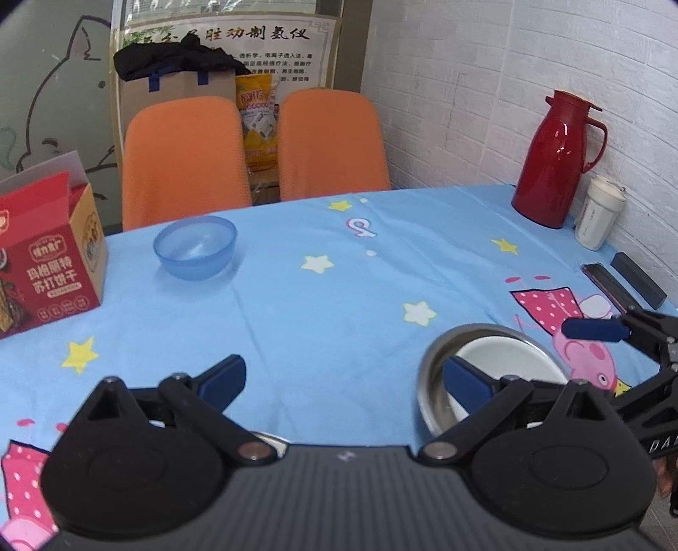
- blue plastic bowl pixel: (x=195, y=246)
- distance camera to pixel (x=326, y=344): 28.1 cm.
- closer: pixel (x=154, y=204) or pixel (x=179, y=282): Pixel (x=179, y=282).
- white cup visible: Yes.
